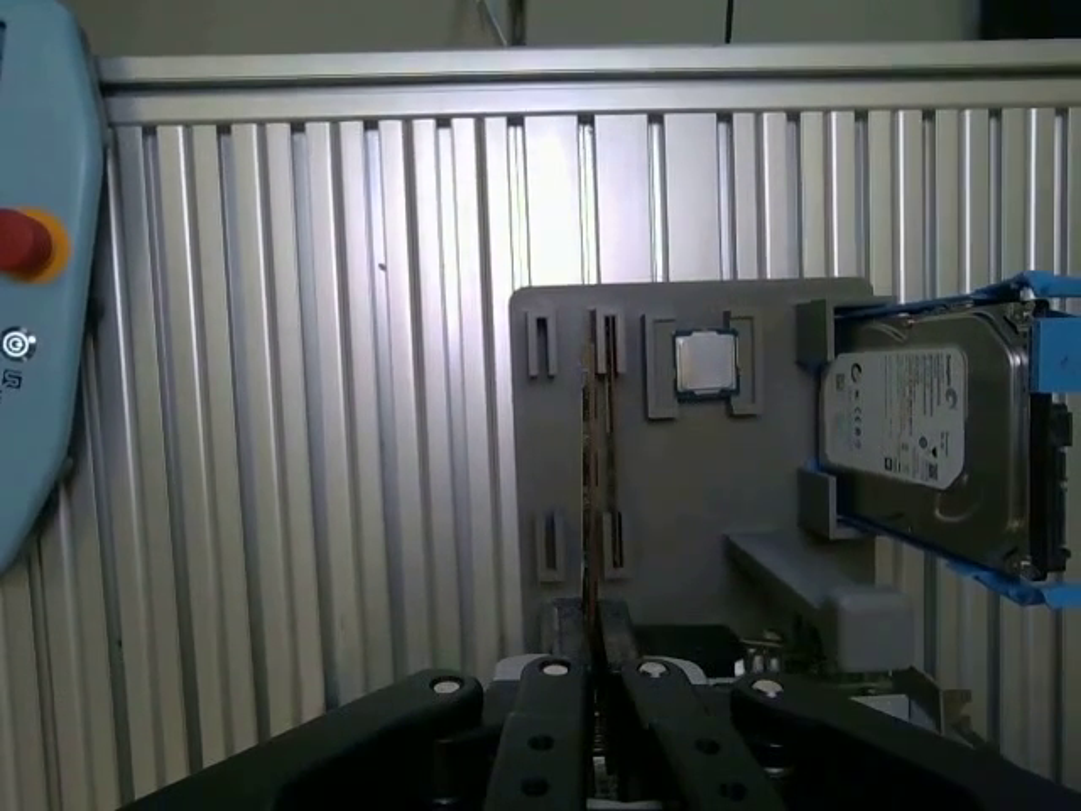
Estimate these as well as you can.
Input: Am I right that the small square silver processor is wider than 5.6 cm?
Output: No.
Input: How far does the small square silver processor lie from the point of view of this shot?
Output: 36.0 cm.
